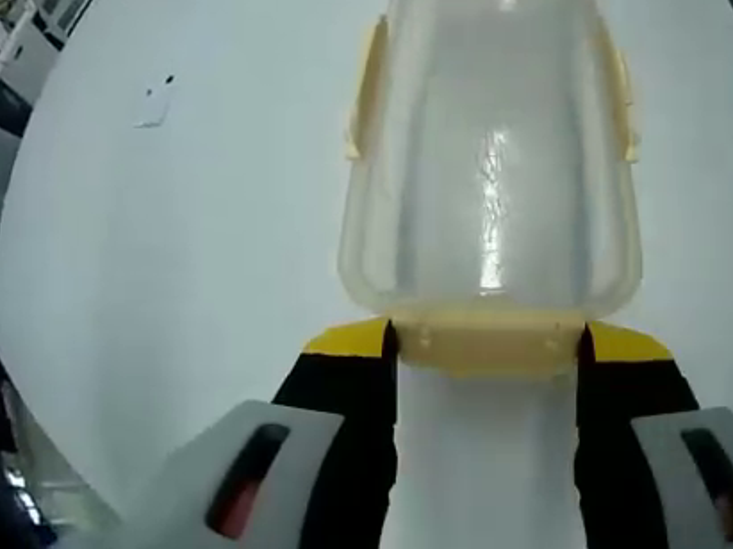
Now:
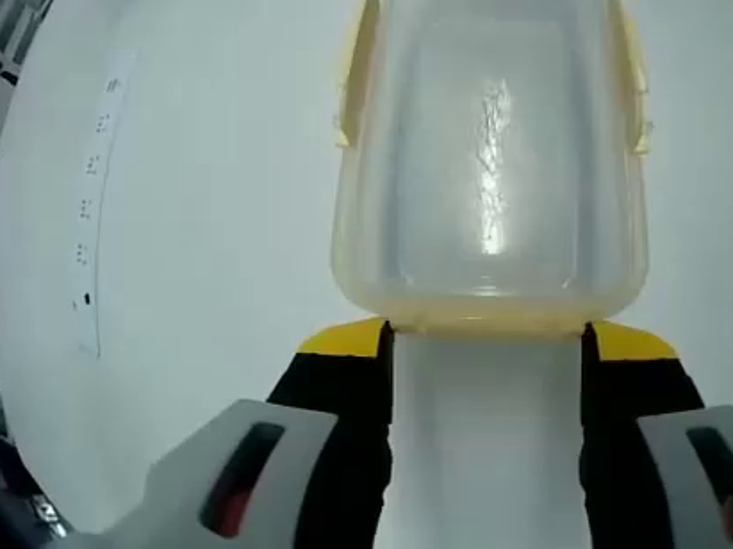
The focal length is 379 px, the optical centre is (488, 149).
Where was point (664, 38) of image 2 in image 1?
out of view
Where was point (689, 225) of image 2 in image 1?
[624, 3]
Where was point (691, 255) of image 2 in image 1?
[627, 16]
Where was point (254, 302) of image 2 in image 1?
[338, 36]
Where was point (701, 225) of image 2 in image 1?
[633, 4]
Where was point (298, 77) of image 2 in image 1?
out of view
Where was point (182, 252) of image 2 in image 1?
[284, 25]
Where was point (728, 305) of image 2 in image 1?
[662, 46]
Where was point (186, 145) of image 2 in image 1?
out of view
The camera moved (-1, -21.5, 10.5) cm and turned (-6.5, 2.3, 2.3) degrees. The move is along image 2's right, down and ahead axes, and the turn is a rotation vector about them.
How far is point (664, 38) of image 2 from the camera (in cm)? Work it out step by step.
Match in image 1: out of view, so can't triangulate
Depth ≈ 23.3 cm
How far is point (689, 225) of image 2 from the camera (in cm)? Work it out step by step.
Match in image 1: (624, 3)
Lens distortion: too large to triangulate
Depth ≈ 19.1 cm
